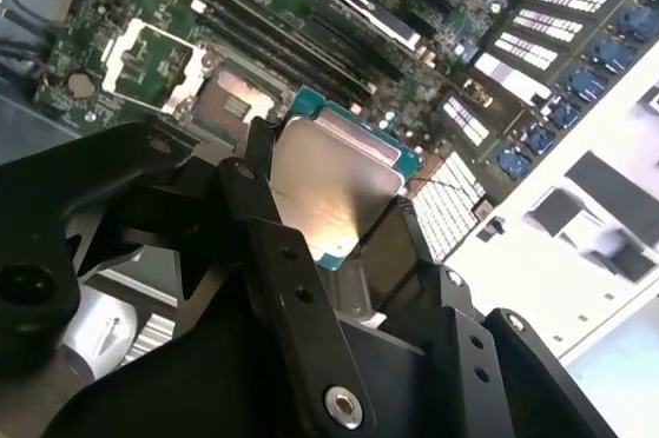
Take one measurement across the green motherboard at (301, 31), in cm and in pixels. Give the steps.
Physical span ≈ 33.5 cm
Edges: (63, 31), (488, 31)
Span in the image = 488 - 63 = 425 px
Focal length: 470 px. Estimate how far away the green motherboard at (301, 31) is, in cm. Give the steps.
Distance = focal length × physical span / span in the image = 470 × 33.5 / 425 = 37.0 cm
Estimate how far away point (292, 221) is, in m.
0.149
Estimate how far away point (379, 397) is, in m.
0.074
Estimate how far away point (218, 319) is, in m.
0.078
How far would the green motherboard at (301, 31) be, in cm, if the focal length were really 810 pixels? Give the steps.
Distance = focal length × physical span / span in the image = 810 × 33.5 / 425 = 63.8 cm
